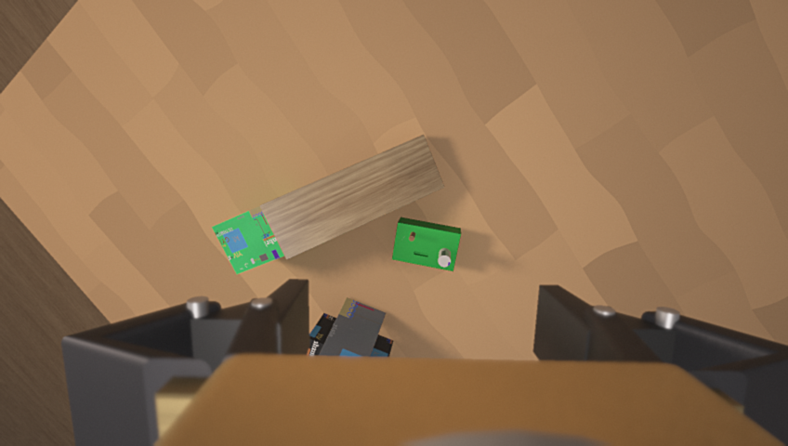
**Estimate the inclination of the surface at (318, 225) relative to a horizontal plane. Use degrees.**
22

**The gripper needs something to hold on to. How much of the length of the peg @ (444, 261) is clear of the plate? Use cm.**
2

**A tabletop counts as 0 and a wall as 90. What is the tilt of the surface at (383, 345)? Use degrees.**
90

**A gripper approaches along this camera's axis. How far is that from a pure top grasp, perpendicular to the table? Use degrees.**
17

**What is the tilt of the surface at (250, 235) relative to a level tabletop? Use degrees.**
0

